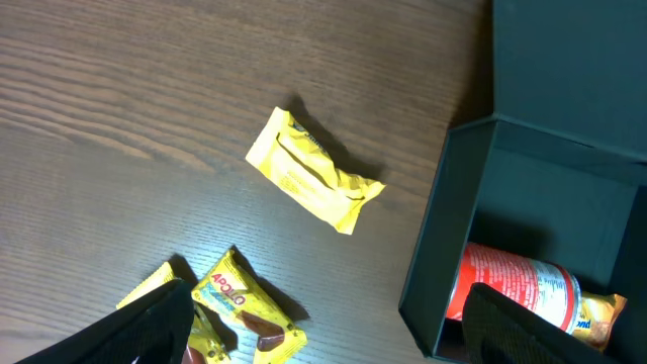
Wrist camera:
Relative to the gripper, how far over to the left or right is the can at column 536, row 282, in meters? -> Right by 0.162m
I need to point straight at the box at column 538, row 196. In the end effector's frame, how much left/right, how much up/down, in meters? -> Right by 0.205m, down by 0.078m
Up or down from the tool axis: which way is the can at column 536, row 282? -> Down
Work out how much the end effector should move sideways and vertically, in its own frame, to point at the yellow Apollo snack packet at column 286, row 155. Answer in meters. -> Left by 0.032m, down by 0.028m
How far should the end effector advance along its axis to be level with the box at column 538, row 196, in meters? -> 0.206m
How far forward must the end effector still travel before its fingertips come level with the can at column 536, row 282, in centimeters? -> 12.0cm
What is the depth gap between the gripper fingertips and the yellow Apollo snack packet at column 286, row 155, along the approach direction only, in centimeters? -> 18.4cm
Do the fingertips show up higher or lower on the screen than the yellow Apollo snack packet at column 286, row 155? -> Lower
